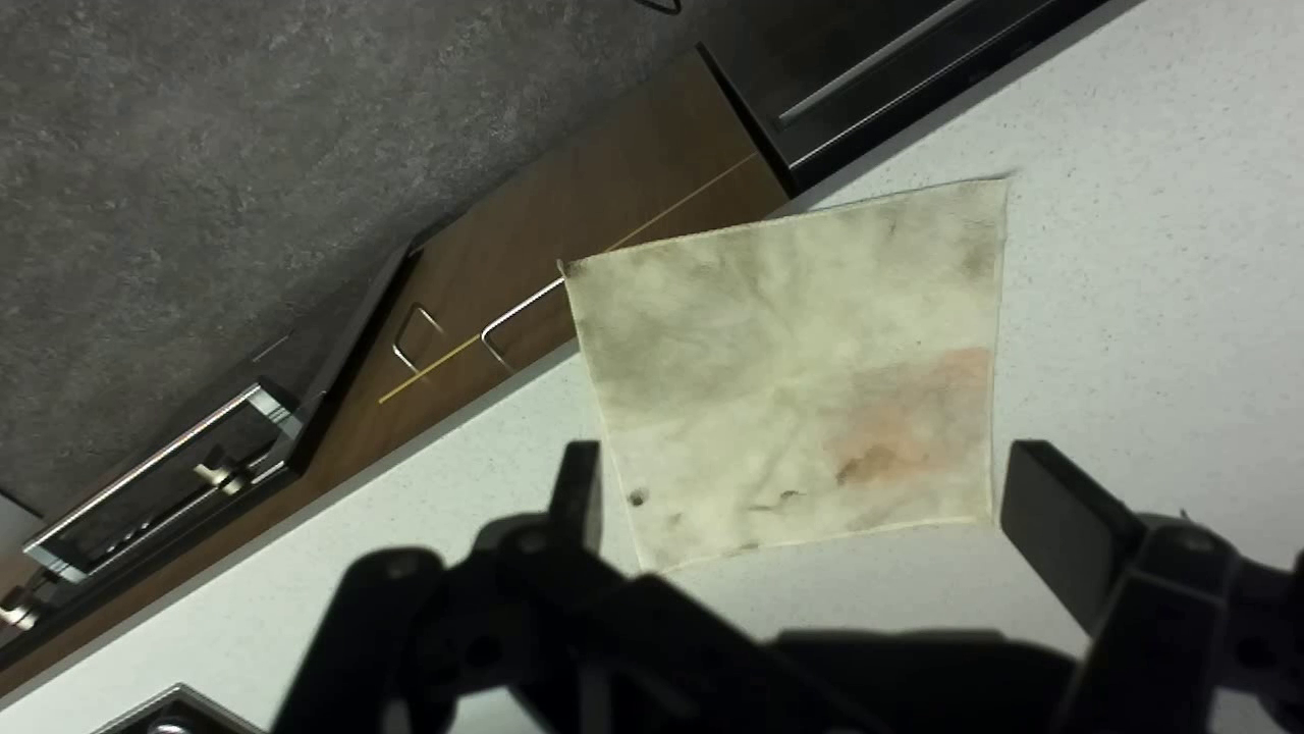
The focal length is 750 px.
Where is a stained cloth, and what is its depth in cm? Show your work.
Location: (800, 376)
Opposite edges: (600, 413), (993, 348)
Span in pixels = √((993 - 600)² + (413 - 348)²) = 398 px
Real span ≈ 28.9 cm
Depth = focal length · real span / span in pixels = 750 · 28.9 / 398 = 54.5 cm
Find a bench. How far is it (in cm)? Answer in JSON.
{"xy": [1150, 254], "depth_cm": 50.7}
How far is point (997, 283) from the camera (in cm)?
51.3
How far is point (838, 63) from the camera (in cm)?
63.4
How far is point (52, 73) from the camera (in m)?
1.24
